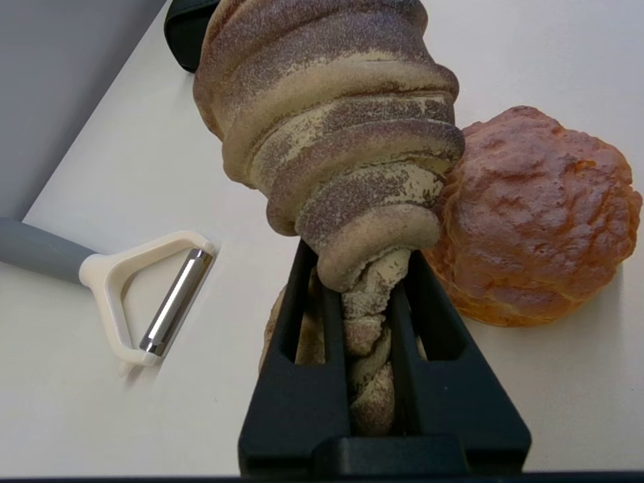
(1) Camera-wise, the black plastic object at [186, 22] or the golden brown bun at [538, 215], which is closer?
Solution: golden brown bun
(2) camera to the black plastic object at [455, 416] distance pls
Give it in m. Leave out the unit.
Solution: 0.068
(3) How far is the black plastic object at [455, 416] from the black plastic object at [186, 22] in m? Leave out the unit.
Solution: 0.280
